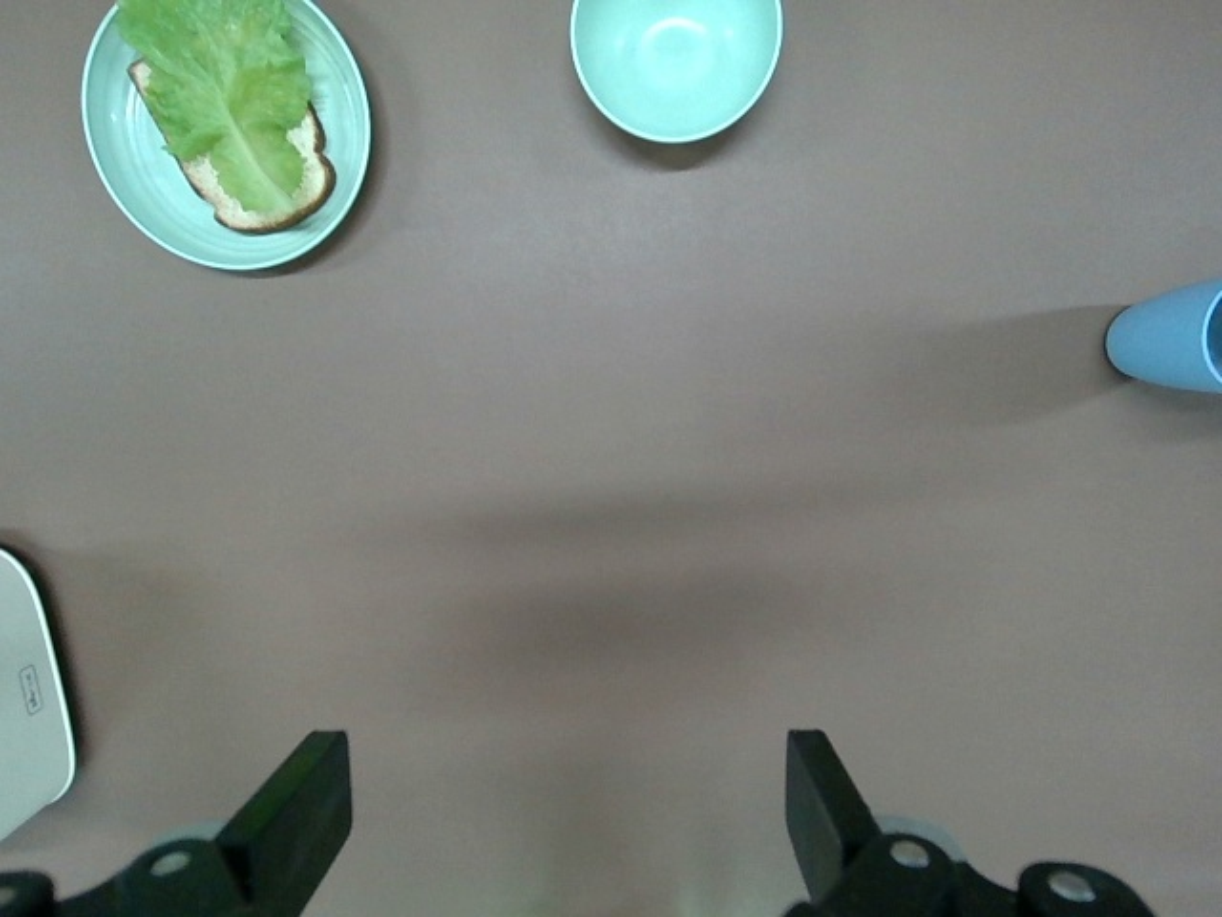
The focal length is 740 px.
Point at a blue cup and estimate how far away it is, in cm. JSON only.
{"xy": [1165, 342], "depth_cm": 47.7}
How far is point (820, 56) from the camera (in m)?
0.520
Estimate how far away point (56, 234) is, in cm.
54.8
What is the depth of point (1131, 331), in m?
0.519
